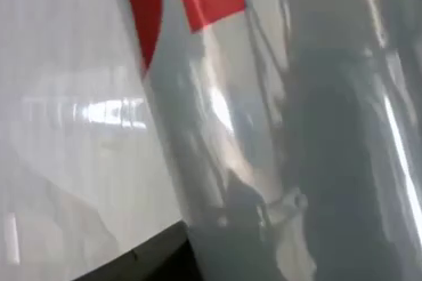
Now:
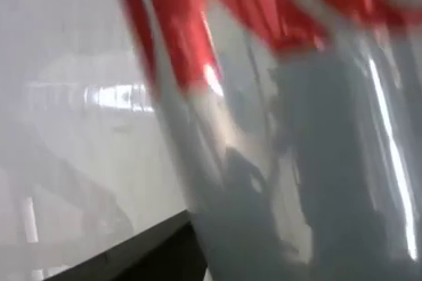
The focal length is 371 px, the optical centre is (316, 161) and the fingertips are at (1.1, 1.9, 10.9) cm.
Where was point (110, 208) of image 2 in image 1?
[92, 226]
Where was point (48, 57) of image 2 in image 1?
[40, 73]
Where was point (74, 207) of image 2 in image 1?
[56, 226]
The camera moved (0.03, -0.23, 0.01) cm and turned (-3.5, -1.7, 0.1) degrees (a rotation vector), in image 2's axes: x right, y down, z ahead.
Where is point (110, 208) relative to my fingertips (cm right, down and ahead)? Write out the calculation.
Same point in image 1: (92, 226)
Lens distortion: small
With the camera's turn undone = (92, 226) rotated by (3.5, 1.7, -0.1) degrees = (109, 202)
Disparity in y = 202 - 208 = -6 px, too small to triangulate
Depth ~ 15.4 cm
Right of the camera ~ -8.7 cm
Down from the camera ~ 2.0 cm
Offset = (right, down, depth) - fingertips = (-8.7, 2.0, 15.4) - (1.1, 1.9, 10.9) = (-9.8, 0.1, 4.5) cm
Would closing now pinch that exact spot? no
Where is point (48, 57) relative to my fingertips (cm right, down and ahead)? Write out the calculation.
Same point in image 1: (40, 73)
Lens distortion: small
With the camera's turn undone = (40, 73) rotated by (3.5, 1.7, -0.1) degrees = (52, 51)
Disparity in y = 51 - 57 = -6 px, too small to triangulate
Depth ~ 14.9 cm
Right of the camera = (x - centre x) * depth / focal length = (48 - 316) * 14.9 / 371 = -10.8 cm
Down from the camera = (y - centre y) * depth / focal length = (57 - 161) * 14.9 / 371 = -4.2 cm
Offset = (right, down, depth) - fingertips = (-10.8, -4.2, 14.9) - (1.1, 1.9, 10.9) = (-11.9, -6.1, 4.0) cm
Would closing now pinch that exact spot? no
